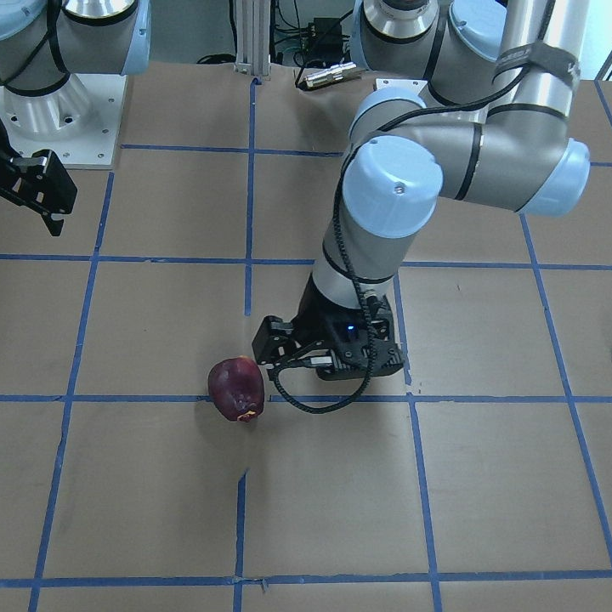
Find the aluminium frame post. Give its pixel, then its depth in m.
(253, 18), 1.090 m
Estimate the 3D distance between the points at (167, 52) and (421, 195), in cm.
207.4
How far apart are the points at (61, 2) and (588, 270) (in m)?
0.938
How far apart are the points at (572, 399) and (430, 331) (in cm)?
22.7
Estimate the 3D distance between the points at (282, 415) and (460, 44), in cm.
64.1
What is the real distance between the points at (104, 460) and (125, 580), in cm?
15.7
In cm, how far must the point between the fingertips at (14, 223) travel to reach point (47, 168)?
12.0
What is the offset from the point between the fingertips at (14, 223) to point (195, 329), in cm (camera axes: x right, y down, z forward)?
13.2, 11.6, 30.8
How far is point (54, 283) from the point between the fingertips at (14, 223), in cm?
35.5
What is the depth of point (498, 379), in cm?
88.9
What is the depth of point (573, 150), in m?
0.546
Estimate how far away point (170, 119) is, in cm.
112.3
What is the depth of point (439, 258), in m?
0.990
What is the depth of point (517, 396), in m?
0.873
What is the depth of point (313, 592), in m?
0.730
